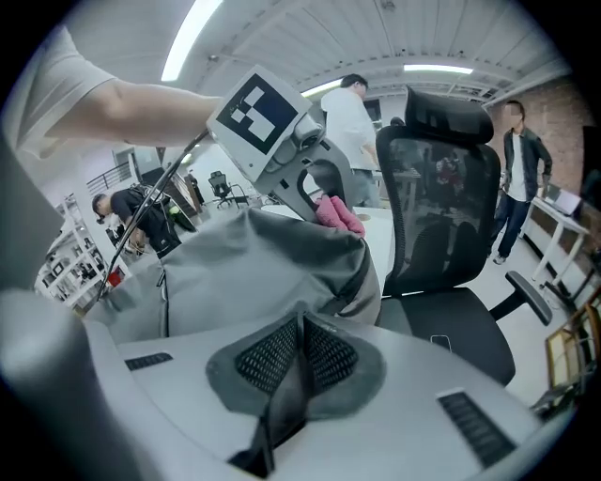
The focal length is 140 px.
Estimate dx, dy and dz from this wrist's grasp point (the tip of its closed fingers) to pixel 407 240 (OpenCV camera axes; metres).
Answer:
(0.317, -0.067, 0.247)

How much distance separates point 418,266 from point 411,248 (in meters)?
0.077

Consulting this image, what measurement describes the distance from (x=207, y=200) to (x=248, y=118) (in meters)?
5.577

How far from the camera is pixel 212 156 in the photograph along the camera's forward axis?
12.543ft

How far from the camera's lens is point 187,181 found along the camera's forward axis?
378.6 centimetres

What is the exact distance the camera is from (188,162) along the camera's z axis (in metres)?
4.200

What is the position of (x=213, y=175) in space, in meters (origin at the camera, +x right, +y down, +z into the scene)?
(-2.383, -1.934, 3.346)

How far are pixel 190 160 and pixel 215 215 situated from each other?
2990 mm

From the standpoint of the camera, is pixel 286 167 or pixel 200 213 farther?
pixel 200 213

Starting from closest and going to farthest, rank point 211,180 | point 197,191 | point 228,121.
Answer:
point 228,121 < point 211,180 < point 197,191

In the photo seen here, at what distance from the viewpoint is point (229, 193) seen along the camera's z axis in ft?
12.786

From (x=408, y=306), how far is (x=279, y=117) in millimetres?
652

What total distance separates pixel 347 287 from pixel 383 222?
0.994 feet

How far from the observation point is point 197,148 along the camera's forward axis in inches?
151.99

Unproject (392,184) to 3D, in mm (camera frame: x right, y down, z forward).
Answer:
(243, -157, 314)

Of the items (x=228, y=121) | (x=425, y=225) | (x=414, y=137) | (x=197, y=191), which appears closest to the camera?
(x=228, y=121)

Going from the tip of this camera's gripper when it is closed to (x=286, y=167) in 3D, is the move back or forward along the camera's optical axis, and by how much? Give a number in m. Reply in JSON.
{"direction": "forward", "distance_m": 0.039}

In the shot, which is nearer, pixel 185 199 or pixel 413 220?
pixel 413 220

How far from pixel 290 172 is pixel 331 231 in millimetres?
83

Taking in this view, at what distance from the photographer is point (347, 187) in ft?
0.579

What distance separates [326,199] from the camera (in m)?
0.179

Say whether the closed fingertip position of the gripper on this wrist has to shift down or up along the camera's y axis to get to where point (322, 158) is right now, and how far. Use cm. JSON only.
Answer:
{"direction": "up", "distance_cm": 15.6}

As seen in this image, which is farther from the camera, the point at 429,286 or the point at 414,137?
the point at 429,286

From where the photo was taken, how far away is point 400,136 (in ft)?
0.873

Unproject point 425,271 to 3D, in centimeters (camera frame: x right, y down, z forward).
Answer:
(42.1, 8.7, 37.8)

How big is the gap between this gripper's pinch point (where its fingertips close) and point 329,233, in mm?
96

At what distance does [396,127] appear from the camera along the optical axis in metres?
0.259
